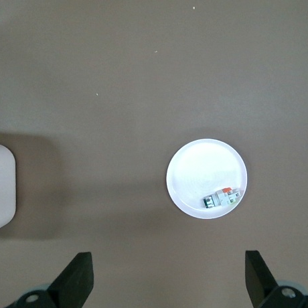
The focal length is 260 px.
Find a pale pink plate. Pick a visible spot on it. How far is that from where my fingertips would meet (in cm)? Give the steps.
Where the fingertips would meet: pixel (169, 256), depth: about 16.4 cm
Pale pink plate: pixel (201, 171), depth: about 60.3 cm
Ahead = object depth - fingertip depth = 60.3 - 16.4 = 43.9 cm
Right of the fingertips: about 4.7 cm
Down from the fingertips: about -3.8 cm
Distance = sqrt(ahead^2 + right^2 + down^2) = sqrt(43.9^2 + 4.7^2 + (-3.8)^2) = 44.3 cm
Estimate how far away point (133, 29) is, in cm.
58.6
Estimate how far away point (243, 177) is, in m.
0.596
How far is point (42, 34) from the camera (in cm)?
59.1
